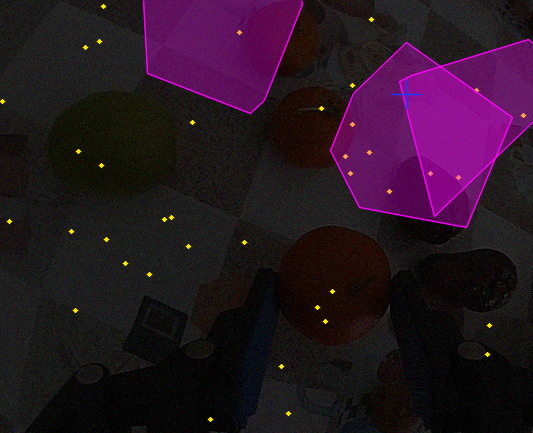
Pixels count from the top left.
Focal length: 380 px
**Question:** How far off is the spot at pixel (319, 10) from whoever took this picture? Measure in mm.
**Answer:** Approx. 190 millimeters.

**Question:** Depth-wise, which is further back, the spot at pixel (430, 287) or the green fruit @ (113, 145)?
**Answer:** The spot at pixel (430, 287).

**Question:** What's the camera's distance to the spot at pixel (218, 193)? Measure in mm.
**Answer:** Approx. 159 millimeters.

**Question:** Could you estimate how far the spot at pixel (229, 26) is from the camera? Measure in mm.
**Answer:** Approx. 173 millimeters.

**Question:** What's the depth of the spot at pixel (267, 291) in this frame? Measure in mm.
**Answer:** Approx. 107 millimeters.

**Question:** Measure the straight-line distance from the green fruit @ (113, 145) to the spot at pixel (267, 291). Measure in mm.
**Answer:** Approx. 69 millimeters.

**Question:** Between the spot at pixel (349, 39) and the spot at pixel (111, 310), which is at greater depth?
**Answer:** The spot at pixel (349, 39).

